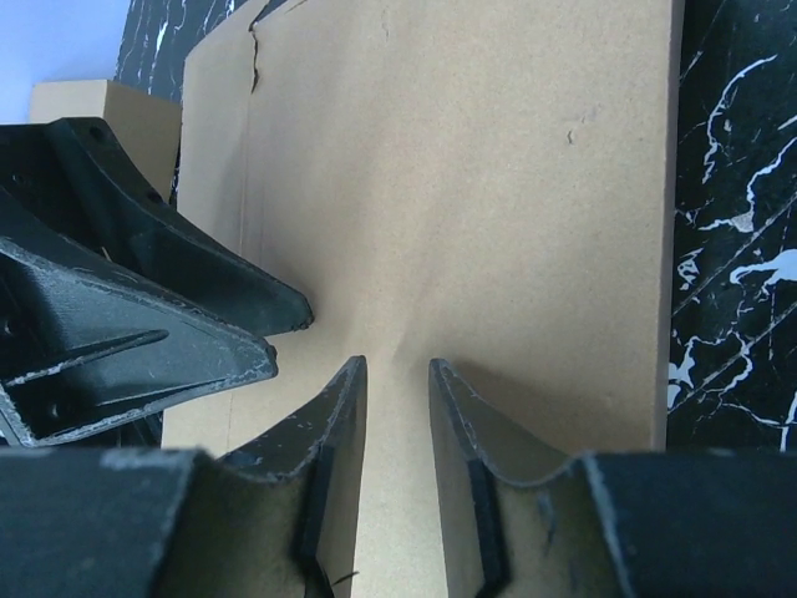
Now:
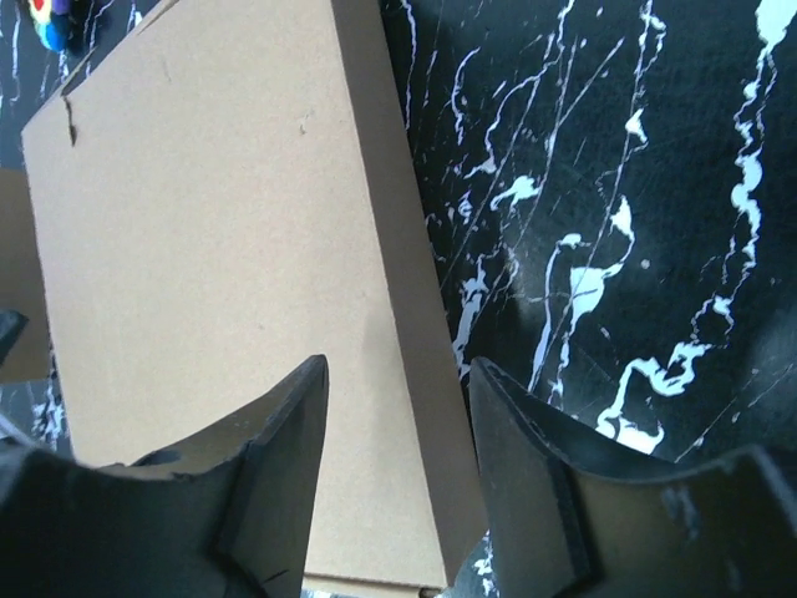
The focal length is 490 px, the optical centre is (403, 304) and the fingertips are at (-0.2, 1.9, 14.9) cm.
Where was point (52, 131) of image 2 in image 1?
[229, 69]
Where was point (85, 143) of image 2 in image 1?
[265, 92]
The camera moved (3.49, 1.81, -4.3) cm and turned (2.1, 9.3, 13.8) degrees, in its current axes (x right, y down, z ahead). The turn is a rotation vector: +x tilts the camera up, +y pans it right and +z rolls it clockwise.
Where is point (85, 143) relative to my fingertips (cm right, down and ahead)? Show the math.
Same point in image 1: (265, 92)
Lens distortion: too large to triangulate
Depth by eye ~ 25.6 cm
Right of the camera ~ -16.9 cm
Down from the camera ~ -8.5 cm
From the fingertips = (right, down, depth) - fingertips = (-16.9, -8.5, 25.6) - (-0.2, 1.9, 14.9) = (-16.7, -10.4, 10.7) cm
Between the fingers? no
